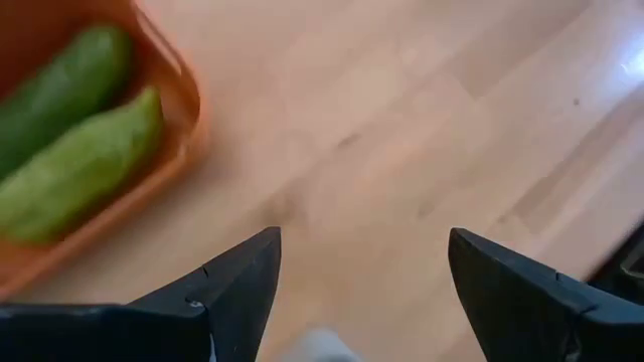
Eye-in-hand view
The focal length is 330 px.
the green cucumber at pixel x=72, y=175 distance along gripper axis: 9.7 cm
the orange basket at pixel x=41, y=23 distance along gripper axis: 15.8 cm
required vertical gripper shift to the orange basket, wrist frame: 8.4 cm up
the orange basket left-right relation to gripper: left
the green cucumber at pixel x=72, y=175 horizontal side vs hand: left
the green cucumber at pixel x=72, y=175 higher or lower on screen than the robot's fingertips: higher
